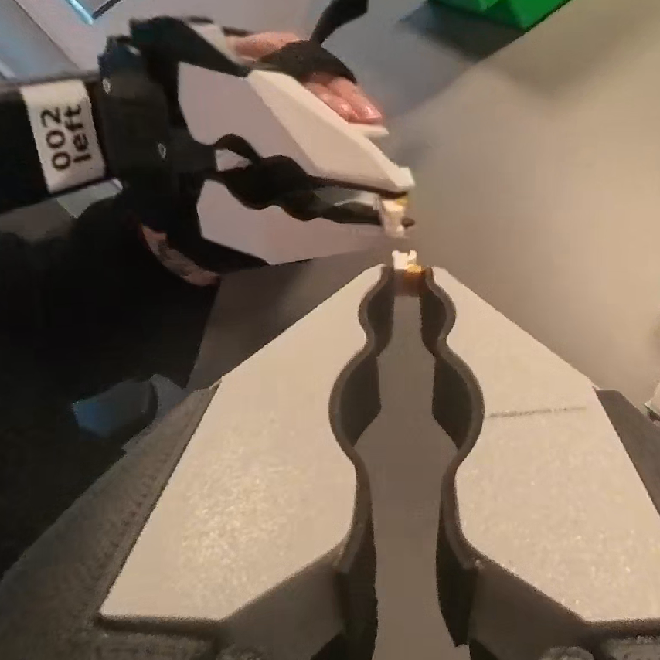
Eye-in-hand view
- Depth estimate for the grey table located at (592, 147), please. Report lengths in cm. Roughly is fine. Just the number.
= 25
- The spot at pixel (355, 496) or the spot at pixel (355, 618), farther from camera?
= spot at pixel (355, 618)
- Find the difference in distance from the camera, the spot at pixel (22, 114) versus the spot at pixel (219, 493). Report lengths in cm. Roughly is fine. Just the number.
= 16
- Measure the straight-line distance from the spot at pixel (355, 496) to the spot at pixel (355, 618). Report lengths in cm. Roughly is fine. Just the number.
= 12
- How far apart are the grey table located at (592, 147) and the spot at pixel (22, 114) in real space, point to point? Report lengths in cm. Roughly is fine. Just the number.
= 22
